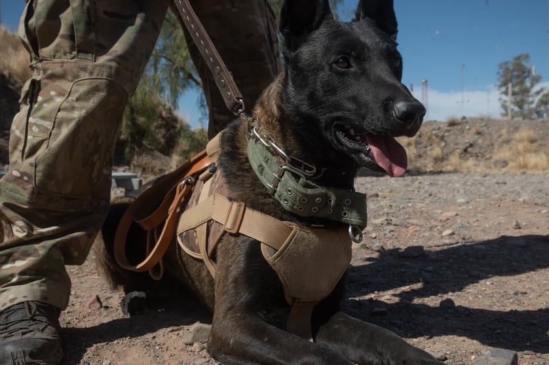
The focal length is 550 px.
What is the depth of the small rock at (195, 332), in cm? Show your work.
Endpoints: (184, 335), (209, 335)
Actual size ~ 4.0 cm
Size in pixels = 209 - 184 = 25 px
Distance = focal length * actual size / size in pixels = 550 * 4.0 / 25 = 88.0 cm
